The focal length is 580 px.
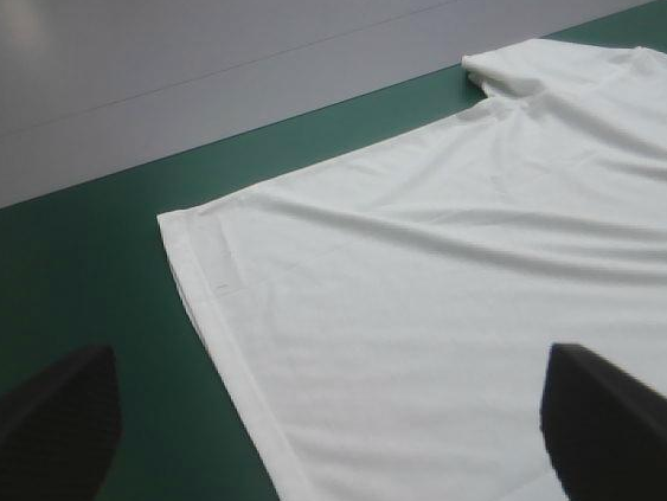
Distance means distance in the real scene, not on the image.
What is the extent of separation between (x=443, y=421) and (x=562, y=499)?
0.084m

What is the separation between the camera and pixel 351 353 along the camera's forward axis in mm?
454

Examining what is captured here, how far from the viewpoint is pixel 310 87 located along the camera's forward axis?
0.722 meters

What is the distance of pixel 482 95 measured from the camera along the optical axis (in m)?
0.678

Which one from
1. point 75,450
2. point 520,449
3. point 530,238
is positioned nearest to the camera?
point 75,450

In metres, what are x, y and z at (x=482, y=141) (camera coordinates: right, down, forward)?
(0.157, -0.115, 0.617)

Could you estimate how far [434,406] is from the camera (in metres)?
0.418

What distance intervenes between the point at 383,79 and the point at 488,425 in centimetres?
45.9

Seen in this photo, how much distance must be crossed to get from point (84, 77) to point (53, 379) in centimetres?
79.0

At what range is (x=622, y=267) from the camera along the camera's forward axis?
487mm

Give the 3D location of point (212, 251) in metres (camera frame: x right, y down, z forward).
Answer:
(-0.112, 0.001, 0.543)

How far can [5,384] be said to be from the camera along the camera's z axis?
465mm

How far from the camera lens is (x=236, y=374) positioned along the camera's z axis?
450 millimetres

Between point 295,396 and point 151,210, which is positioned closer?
point 295,396

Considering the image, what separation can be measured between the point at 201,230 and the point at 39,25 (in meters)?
0.580

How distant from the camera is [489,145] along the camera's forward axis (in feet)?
2.005

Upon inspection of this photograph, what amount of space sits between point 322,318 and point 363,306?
0.035 meters

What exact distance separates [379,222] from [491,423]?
0.211m

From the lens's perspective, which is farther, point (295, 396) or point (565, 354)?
point (295, 396)

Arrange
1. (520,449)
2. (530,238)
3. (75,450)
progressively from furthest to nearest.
1. (530,238)
2. (520,449)
3. (75,450)

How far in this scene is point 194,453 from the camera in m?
0.412

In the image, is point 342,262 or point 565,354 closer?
point 565,354

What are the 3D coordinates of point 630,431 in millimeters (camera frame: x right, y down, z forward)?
(45, 27, 91)
